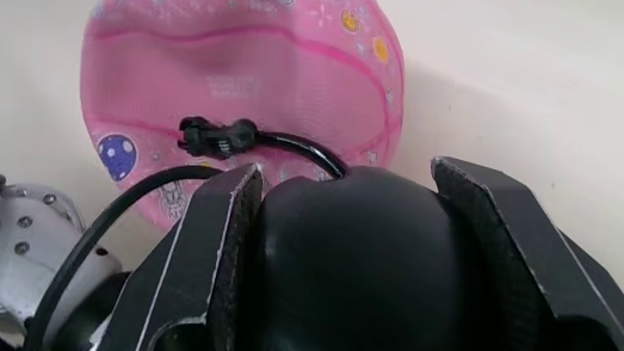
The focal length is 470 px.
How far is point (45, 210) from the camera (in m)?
0.22
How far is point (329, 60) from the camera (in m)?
0.20
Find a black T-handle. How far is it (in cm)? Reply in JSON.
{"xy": [356, 294], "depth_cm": 6.4}
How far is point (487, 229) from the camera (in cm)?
7.0
